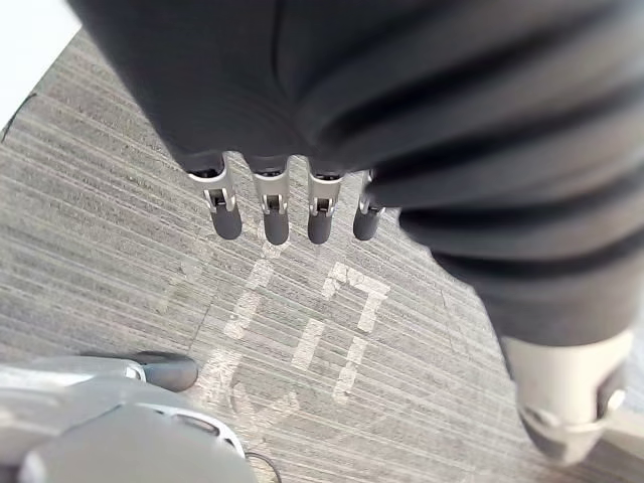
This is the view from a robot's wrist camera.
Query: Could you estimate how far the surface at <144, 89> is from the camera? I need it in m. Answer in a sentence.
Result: It's 0.073 m away.
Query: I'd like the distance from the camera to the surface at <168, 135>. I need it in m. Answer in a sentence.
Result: I'd estimate 0.088 m.
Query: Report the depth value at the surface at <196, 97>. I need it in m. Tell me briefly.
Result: Roughly 0.073 m from the viewpoint.
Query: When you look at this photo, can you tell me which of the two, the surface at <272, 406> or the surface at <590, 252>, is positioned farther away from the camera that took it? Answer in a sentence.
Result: That would be the surface at <272, 406>.
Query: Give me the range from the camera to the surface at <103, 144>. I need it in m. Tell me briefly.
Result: Around 0.545 m.
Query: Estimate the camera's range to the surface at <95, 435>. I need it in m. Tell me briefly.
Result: Close to 0.201 m.
